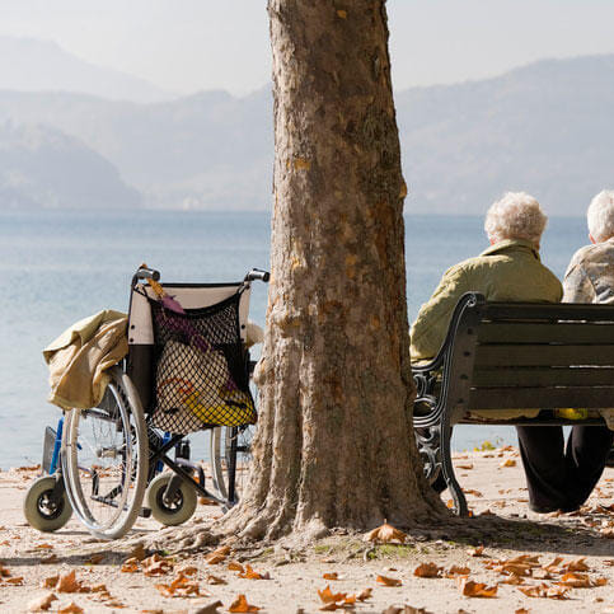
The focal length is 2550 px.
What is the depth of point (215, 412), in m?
11.477
